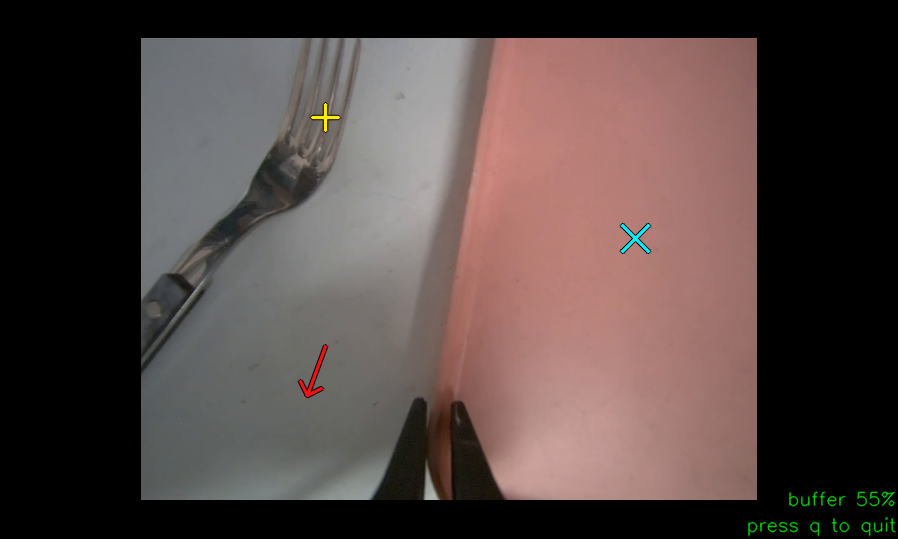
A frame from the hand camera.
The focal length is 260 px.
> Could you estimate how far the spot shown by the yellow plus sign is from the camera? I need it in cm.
10.2 cm.
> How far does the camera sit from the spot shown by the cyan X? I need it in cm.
10.2 cm.
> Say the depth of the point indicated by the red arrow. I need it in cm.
9.7 cm.
